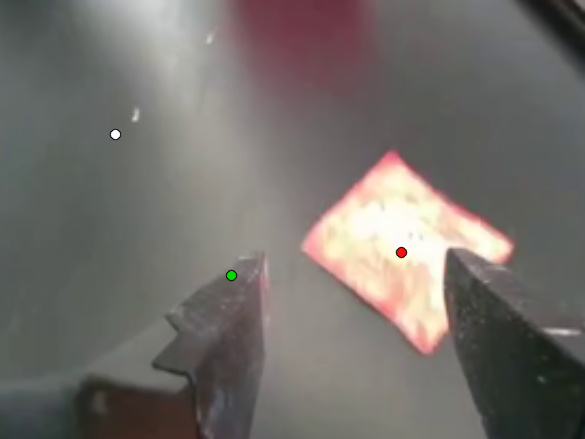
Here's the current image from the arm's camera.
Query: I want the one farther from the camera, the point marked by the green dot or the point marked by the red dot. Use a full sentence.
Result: Between the point marked by the red dot and the point marked by the green dot, the one that lies farther from the camera is the point marked by the red dot.
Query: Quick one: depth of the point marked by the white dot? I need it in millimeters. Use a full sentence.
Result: The z-distance from the camera to the point marked by the white dot is 298 mm.
